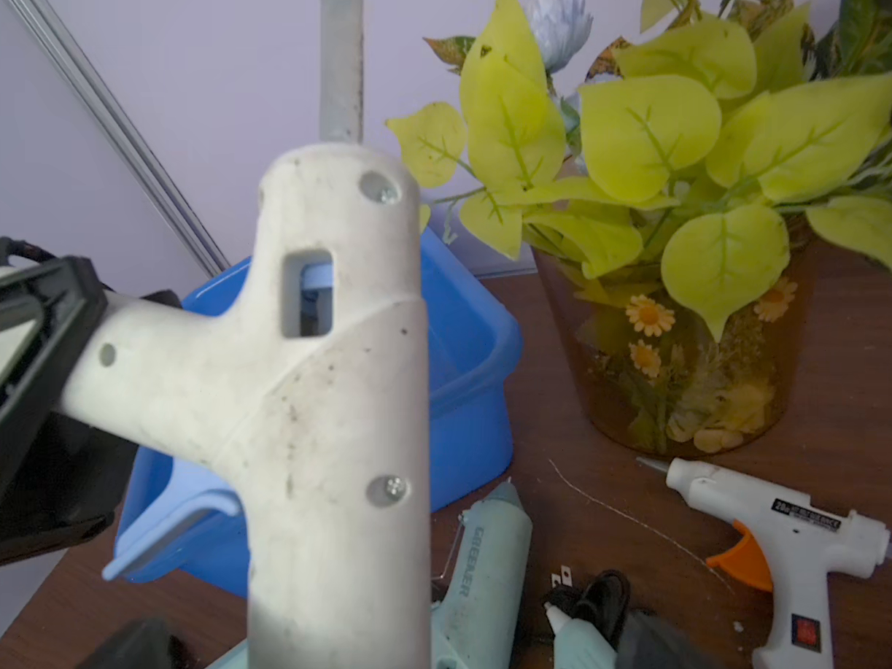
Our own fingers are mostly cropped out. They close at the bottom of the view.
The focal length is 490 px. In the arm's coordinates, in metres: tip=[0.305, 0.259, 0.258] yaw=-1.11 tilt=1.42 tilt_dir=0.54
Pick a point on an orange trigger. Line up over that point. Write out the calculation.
Orange trigger: pixel (742, 559)
Where the gripper would land: (408, 660)
Gap right in the image ~ 0.118 m
Gap up in the image ~ 0.122 m
Image right, in the arm's axes = (cos(yaw), sin(yaw)) = (cos(-1.11), sin(-1.11)) = (0.445, -0.896)
Image up, in the arm's axes = (-sin(yaw), cos(yaw)) = (0.896, 0.445)
Move = gap right * image right + gap up * image up = 0.118 * (0.445, -0.896) + 0.122 * (0.896, 0.445) = (0.162, -0.051) m
Target = tip + move = (0.305, 0.259) + (0.162, -0.051) = (0.467, 0.208) m
Length of the move = sqrt(0.162**2 + (-0.051)**2) = 0.170 m
Already lined up (within 0.02 m)? 0.170 >= 0.02, so no
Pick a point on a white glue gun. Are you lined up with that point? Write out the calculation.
White glue gun: pixel (801, 541)
Where the gripper would land: (408, 660)
Gap right in the image ~ 0.145 m
Gap up in the image ~ 0.119 m
Image right, in the arm's axes = (cos(yaw), sin(yaw)) = (cos(-1.11), sin(-1.11)) = (0.445, -0.896)
Image up, in the arm's axes = (-sin(yaw), cos(yaw)) = (0.896, 0.445)
Move = gap right * image right + gap up * image up = 0.145 * (0.445, -0.896) + 0.119 * (0.896, 0.445) = (0.171, -0.077) m
Target = tip + move = (0.305, 0.259) + (0.171, -0.077) = (0.476, 0.182) m
Length of the move = sqrt(0.171**2 + (-0.077)**2) = 0.188 m
Lined up (within 0.02 m)? 0.188 >= 0.02, so no
